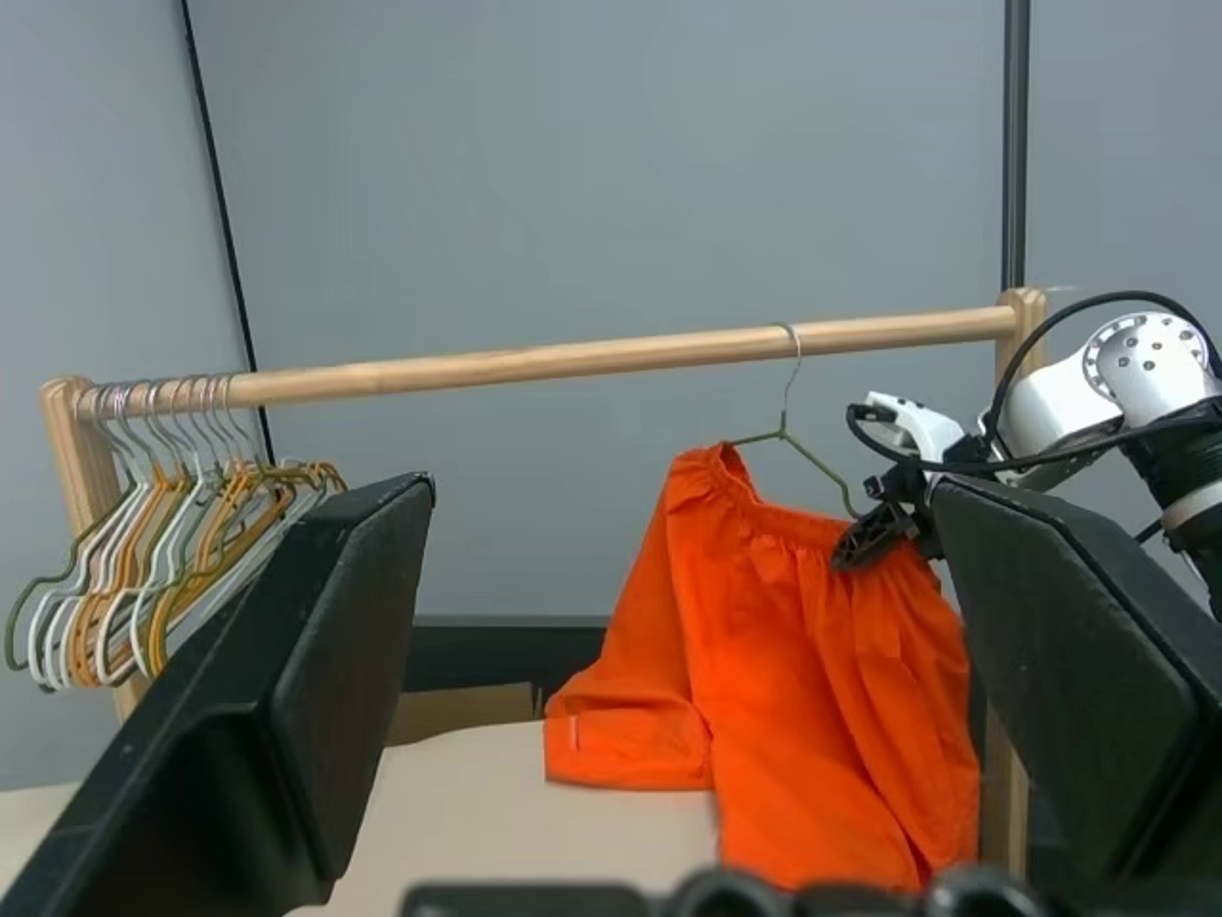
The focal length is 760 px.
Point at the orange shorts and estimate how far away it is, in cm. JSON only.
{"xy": [802, 669], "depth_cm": 59.1}
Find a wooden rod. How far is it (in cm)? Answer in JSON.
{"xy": [575, 356], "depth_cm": 63.0}
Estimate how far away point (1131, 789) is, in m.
0.066
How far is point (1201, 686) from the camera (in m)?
0.060
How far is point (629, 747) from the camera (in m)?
0.579
